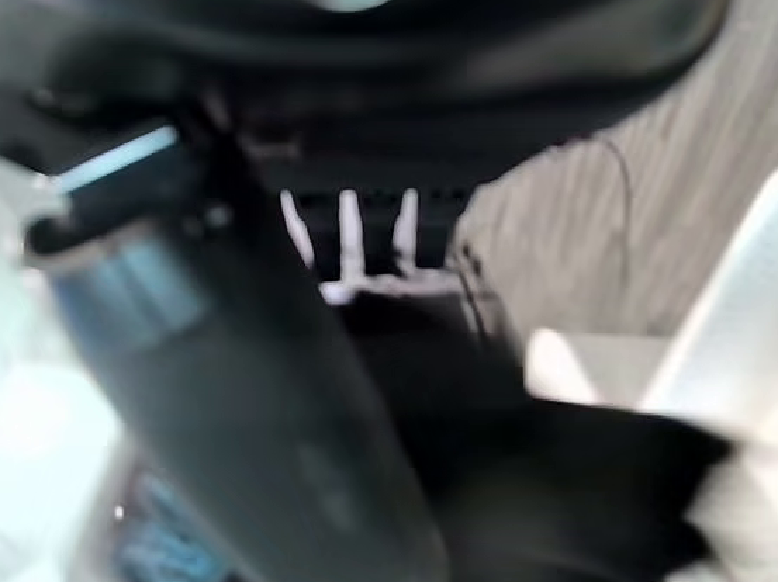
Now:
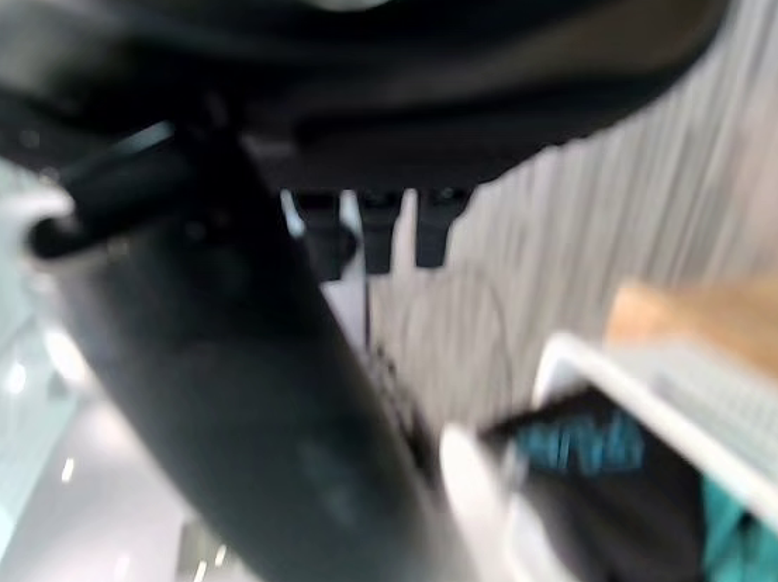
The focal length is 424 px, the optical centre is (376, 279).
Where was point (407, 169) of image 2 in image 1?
on the gripper
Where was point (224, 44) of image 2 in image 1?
on the gripper
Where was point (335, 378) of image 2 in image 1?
on the gripper
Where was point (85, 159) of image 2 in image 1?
on the gripper
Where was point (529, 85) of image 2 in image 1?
on the gripper
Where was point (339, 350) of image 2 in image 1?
on the gripper
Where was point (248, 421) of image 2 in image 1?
on the gripper
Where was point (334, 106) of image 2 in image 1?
on the gripper
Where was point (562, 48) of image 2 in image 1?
on the gripper
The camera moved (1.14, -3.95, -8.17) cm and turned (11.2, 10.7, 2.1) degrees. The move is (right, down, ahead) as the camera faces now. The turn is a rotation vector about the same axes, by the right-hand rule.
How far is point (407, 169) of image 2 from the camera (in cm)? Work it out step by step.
Same point in image 1: it moves with the camera, so can't triangulate
Depth by eye ≈ 9.3 cm
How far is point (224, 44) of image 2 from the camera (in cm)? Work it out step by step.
Same point in image 1: it moves with the camera, so can't triangulate
Depth by eye ≈ 6.0 cm
